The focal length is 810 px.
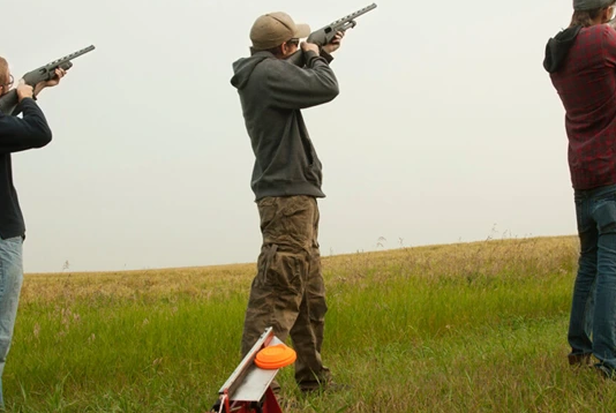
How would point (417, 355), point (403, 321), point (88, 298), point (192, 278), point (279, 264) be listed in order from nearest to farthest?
1. point (279, 264)
2. point (417, 355)
3. point (403, 321)
4. point (88, 298)
5. point (192, 278)

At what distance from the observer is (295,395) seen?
4.97 metres

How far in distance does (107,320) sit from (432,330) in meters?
3.05

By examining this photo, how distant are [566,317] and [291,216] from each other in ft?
16.4

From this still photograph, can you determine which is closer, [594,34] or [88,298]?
[594,34]

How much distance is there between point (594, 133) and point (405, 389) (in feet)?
6.21

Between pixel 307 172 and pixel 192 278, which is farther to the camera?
pixel 192 278

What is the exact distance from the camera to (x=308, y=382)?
5045mm

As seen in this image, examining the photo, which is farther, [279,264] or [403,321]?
[403,321]

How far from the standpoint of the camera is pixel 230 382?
10.3ft

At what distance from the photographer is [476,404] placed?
423 centimetres

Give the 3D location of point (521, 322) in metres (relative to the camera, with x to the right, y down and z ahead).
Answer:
(2.16, 1.17, 8.24)

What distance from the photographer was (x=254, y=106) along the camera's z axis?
486 cm

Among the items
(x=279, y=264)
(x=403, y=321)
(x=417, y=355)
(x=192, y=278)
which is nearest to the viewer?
(x=279, y=264)

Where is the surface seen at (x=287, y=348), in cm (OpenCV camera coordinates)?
(-8, 58, 333)

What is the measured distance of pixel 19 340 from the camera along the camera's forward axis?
257 inches

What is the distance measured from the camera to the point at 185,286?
39.2 ft

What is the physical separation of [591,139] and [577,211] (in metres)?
0.48

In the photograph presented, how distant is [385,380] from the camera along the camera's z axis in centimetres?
523

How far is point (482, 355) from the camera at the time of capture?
5.86m

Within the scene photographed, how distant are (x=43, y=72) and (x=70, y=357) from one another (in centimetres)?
234

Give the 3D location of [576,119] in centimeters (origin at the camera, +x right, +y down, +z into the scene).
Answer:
(163, -53, 496)

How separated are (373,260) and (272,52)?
12533mm
